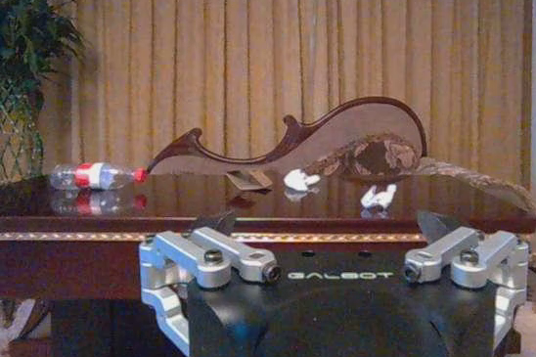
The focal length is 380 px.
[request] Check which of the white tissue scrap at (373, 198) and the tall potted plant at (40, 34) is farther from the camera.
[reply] the tall potted plant
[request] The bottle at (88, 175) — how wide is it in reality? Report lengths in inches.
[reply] about 2.3 in
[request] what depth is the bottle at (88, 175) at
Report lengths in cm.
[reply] about 86.4 cm
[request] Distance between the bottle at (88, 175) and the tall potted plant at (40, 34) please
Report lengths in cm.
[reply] about 170.2 cm
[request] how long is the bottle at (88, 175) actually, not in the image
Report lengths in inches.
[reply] about 8.4 in
